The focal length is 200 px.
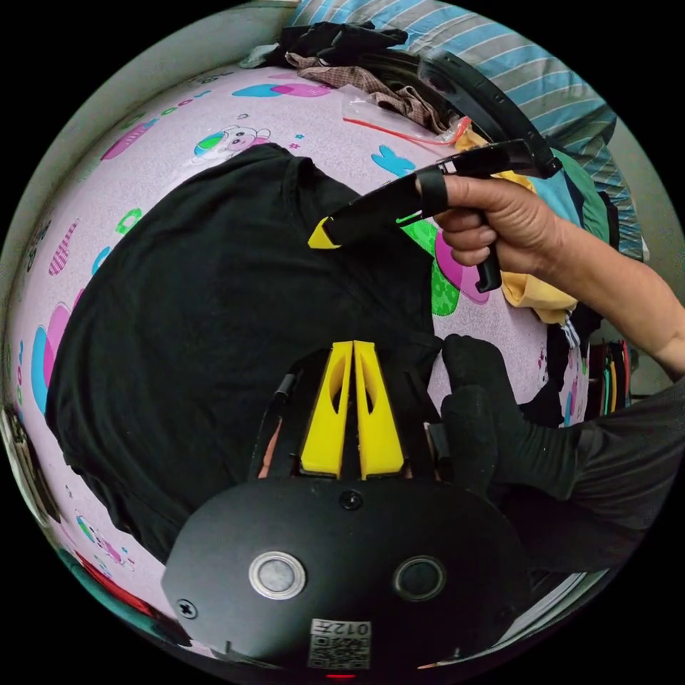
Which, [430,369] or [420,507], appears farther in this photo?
[430,369]

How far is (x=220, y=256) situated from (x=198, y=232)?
39 mm

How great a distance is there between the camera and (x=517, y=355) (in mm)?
266

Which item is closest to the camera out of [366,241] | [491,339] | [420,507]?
[420,507]

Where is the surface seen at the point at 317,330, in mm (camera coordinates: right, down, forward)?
(-23, -15, 164)

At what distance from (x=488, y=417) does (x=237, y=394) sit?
0.673 feet

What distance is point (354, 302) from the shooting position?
175 mm

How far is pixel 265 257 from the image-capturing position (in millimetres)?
155

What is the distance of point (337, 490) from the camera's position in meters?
0.05

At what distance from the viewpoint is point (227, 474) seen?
13.4cm

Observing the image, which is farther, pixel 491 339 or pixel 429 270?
pixel 491 339

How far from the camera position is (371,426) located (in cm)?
7.5

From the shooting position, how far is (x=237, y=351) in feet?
0.48

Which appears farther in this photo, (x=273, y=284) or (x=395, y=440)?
(x=273, y=284)

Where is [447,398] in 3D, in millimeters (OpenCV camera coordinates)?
(104, 50, 186)

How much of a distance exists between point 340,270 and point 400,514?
0.580ft

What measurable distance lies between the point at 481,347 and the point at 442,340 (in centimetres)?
5.7

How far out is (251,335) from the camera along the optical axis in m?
0.15

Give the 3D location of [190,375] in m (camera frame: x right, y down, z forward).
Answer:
(-0.124, 0.022, 0.133)

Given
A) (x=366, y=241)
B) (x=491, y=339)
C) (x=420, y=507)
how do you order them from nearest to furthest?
(x=420, y=507)
(x=366, y=241)
(x=491, y=339)

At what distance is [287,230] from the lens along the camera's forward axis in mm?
161

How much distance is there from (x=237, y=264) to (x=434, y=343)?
0.20m

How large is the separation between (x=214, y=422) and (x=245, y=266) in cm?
13.1
